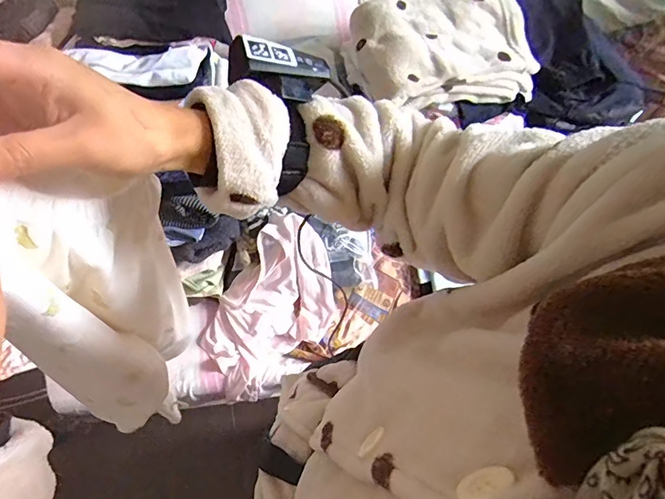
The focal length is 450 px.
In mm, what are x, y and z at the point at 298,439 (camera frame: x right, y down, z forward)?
(-35, 192, 434)

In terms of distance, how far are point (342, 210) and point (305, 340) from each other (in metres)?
0.663

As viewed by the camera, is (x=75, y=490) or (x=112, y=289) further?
(x=75, y=490)

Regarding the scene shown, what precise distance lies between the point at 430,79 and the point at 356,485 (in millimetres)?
782

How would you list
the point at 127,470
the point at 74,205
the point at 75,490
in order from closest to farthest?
1. the point at 74,205
2. the point at 75,490
3. the point at 127,470

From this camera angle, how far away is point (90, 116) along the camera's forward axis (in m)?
0.218

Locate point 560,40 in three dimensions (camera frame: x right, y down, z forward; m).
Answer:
(0.553, -0.513, 1.264)

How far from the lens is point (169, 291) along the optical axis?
44.7 centimetres

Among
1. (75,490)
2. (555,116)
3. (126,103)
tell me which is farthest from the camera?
(555,116)

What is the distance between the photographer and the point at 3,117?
0.768 ft

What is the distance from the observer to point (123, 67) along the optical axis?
0.810m

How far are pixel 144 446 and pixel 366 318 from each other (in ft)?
2.082

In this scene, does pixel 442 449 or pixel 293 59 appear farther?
pixel 293 59

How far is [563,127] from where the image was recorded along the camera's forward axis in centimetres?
124.0

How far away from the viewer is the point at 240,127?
0.911 ft

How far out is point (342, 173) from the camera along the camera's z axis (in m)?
0.332

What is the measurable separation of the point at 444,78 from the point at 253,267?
50.8cm

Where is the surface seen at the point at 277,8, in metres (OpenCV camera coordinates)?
(-0.123, -0.501, 0.979)

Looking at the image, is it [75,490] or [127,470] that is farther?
[127,470]

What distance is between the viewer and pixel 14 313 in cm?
25.1

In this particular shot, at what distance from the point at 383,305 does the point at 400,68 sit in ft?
1.600

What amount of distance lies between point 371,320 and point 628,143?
831mm

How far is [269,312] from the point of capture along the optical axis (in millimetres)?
981
